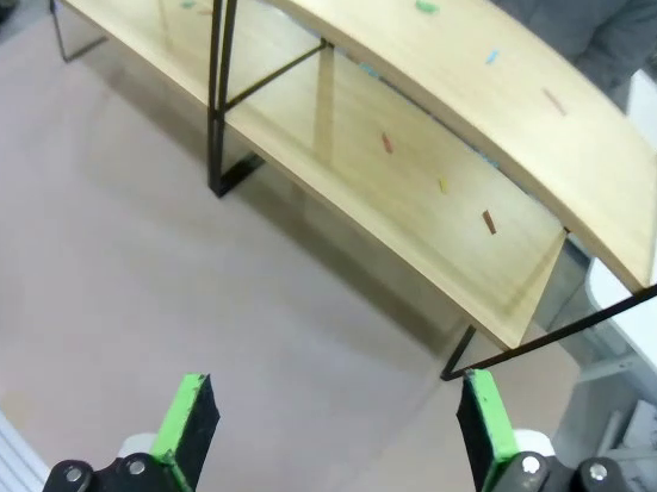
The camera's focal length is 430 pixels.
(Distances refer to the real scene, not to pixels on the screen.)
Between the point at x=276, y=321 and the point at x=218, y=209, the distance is 17.3 cm.
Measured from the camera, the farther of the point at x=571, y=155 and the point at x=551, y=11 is the point at x=551, y=11.
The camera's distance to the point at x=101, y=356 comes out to 45.8 cm.
